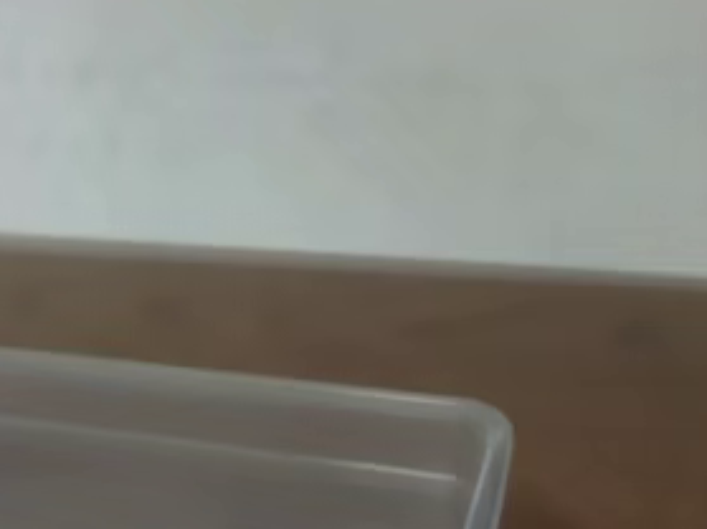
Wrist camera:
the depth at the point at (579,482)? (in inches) 15.4
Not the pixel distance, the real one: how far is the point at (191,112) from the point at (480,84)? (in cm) 22.4
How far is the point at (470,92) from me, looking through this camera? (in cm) 57.8
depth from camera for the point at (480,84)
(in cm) 57.4
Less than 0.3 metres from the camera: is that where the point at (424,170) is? nope
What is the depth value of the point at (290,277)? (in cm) 63.1
